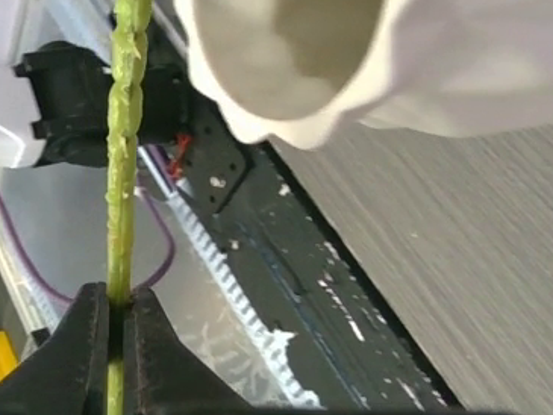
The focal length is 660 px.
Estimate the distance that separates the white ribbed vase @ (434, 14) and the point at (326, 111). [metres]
0.025
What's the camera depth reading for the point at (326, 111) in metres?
0.135
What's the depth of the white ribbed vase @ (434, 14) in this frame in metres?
0.126
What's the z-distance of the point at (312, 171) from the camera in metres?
0.471
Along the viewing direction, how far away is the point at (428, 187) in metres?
0.409
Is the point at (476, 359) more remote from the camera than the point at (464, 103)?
Yes
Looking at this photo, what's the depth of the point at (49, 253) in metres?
0.843
